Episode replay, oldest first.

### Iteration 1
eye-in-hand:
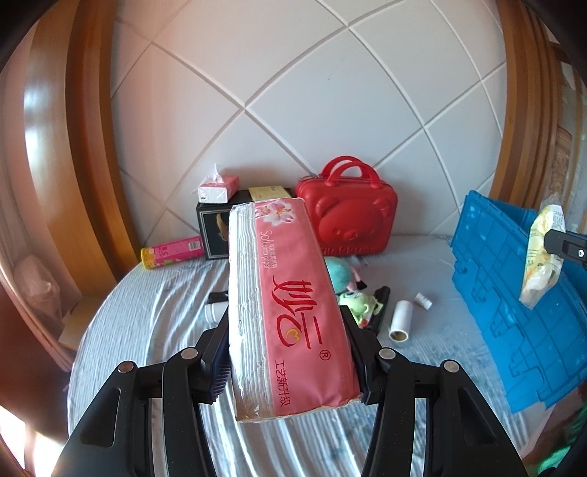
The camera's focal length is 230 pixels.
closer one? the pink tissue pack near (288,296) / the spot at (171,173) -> The pink tissue pack near (288,296)
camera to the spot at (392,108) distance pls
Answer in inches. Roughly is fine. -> About 22 in
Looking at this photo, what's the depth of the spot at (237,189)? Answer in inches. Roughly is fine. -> About 26 in

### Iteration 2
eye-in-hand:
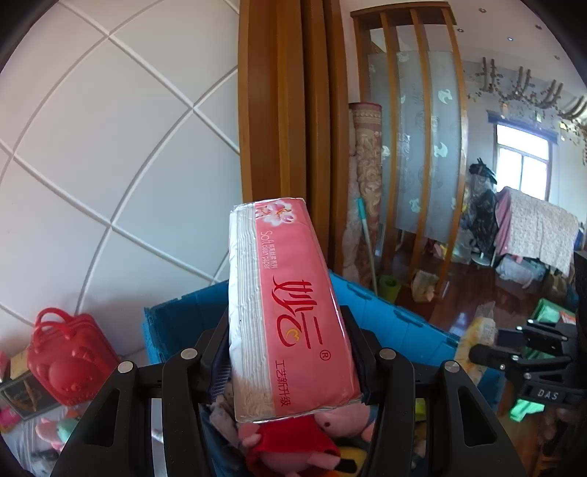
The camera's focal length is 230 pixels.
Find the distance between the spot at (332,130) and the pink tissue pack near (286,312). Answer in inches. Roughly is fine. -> About 36 in

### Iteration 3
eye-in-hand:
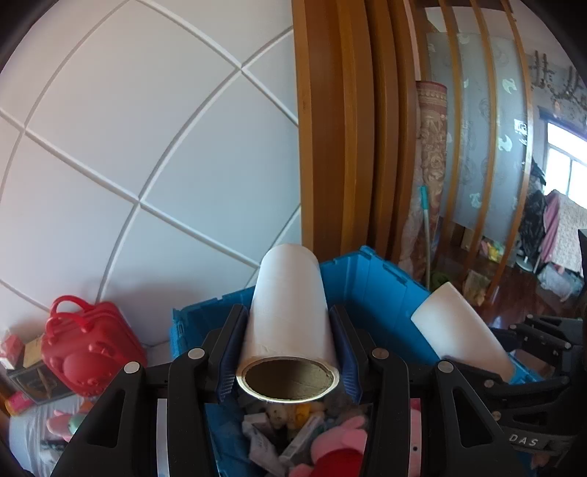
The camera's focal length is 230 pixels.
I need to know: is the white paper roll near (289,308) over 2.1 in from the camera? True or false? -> True
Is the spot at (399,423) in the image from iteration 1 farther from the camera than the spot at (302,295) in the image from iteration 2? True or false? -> False
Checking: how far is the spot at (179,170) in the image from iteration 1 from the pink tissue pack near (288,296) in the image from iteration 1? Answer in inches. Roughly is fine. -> About 28 in

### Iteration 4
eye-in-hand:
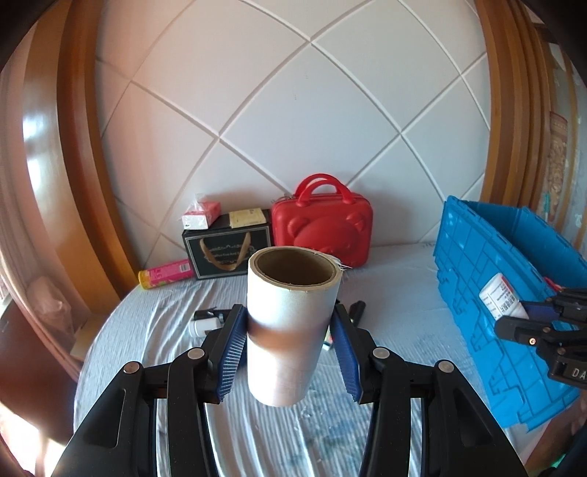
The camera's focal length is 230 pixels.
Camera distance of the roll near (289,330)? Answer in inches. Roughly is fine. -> About 4 in
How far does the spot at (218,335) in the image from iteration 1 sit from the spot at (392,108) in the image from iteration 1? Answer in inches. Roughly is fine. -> About 31 in
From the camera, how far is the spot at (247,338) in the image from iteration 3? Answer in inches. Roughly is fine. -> About 4 in
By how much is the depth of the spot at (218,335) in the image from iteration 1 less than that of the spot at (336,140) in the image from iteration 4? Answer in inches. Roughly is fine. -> 22 in
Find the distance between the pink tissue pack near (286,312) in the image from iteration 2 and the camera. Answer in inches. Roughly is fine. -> About 3 in
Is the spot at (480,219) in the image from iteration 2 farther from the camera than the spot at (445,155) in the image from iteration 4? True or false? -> True
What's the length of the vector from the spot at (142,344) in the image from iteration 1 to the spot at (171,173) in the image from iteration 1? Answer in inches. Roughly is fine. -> About 21 in
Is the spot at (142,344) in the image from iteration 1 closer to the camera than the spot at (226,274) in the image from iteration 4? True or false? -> True
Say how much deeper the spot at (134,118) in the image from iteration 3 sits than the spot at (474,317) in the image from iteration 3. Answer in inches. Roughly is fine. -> About 9 in
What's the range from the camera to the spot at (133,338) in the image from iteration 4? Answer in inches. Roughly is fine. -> About 20 in
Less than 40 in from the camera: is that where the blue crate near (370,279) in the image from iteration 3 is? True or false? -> True
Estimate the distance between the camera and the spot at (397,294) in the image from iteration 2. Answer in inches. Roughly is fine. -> About 51 in
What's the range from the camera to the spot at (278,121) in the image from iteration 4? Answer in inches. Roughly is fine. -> About 24 in
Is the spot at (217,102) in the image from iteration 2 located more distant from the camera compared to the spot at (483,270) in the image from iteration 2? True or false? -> False
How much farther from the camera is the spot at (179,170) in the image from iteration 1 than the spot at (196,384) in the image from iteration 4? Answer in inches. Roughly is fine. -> 23 in
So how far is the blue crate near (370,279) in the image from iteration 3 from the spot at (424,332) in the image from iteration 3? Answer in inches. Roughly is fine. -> About 13 in
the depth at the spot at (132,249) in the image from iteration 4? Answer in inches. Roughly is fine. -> About 31 in
